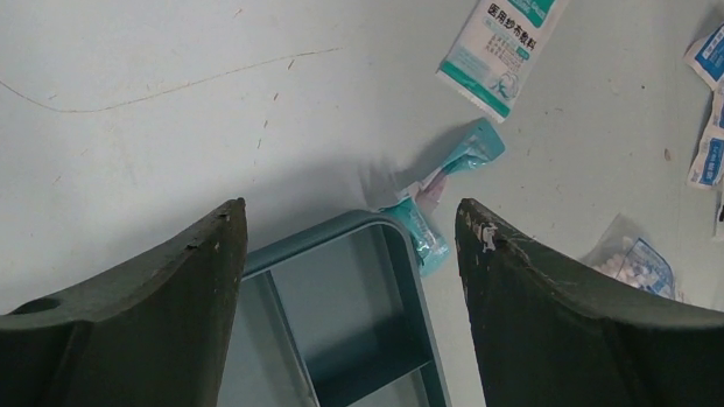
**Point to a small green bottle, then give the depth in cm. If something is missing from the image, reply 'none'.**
none

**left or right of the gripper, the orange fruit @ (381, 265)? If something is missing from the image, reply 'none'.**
none

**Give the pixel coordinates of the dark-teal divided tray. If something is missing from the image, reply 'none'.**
(323, 229)

